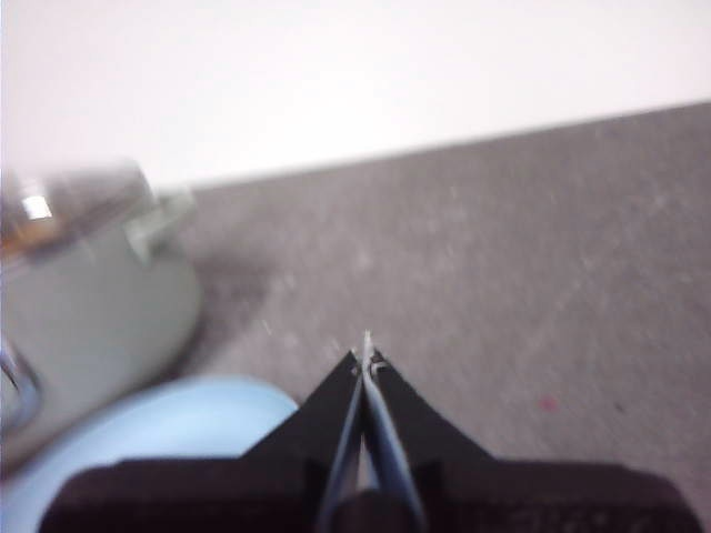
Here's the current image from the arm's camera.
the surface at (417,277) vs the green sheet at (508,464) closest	not found
